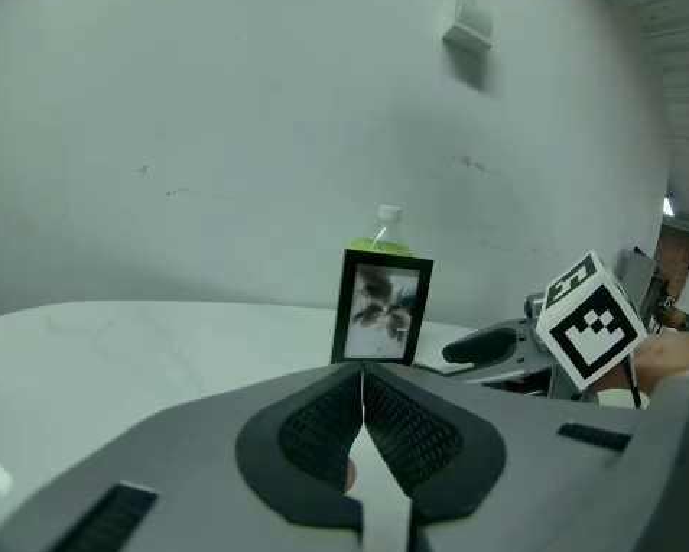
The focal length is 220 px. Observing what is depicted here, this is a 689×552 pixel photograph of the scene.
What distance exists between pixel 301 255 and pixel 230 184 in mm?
168

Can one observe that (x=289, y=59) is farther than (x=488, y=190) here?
No

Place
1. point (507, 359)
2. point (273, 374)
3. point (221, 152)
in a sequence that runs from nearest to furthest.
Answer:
point (507, 359) < point (273, 374) < point (221, 152)

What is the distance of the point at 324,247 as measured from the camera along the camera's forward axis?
37.7 centimetres

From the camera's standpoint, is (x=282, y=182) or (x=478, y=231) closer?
(x=282, y=182)

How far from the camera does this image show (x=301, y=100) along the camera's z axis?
0.284 metres

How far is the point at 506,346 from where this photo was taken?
0.212 m

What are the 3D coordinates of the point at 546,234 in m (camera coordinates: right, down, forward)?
(0.528, -0.099, 0.432)

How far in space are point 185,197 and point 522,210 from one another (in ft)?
2.252

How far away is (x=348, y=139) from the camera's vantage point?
1.036ft

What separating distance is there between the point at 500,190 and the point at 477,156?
9.3 cm

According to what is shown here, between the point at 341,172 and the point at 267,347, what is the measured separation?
291 mm

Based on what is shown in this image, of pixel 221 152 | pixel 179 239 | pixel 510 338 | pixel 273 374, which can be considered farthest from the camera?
pixel 179 239

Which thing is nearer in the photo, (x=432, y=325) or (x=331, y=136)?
(x=331, y=136)

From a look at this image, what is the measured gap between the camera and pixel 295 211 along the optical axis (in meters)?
0.350

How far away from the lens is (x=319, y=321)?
37.7 centimetres

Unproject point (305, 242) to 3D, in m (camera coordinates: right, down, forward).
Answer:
(-0.067, -0.058, 0.370)

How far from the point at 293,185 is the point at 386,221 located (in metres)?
0.166

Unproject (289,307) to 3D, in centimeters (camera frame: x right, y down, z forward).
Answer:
(-10.2, 5.8, 40.3)

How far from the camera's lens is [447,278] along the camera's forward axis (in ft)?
1.406

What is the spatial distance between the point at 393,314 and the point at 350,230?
16.9 centimetres

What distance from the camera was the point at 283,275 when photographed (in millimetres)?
386

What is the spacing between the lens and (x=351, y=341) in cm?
27.3
